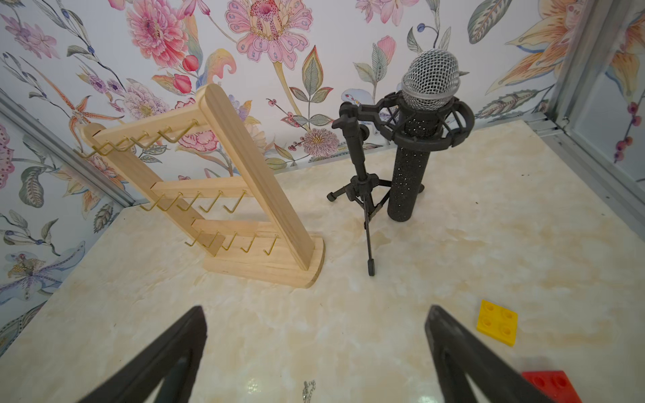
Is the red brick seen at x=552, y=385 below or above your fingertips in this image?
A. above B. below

B

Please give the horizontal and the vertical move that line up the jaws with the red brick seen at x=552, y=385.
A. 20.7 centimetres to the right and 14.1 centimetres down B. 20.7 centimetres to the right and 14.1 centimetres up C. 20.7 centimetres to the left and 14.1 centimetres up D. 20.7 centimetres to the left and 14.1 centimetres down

A

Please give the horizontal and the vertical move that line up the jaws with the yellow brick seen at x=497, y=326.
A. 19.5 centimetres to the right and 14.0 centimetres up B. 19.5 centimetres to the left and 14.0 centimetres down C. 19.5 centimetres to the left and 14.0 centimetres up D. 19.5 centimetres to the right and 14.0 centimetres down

D

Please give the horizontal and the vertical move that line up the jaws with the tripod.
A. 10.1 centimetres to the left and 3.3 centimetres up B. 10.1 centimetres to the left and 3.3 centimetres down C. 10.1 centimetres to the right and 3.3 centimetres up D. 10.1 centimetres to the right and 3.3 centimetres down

C

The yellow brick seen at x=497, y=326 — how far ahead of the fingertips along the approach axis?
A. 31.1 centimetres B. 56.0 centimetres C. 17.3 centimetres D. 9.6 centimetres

D

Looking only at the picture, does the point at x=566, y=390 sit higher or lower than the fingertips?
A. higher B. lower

B

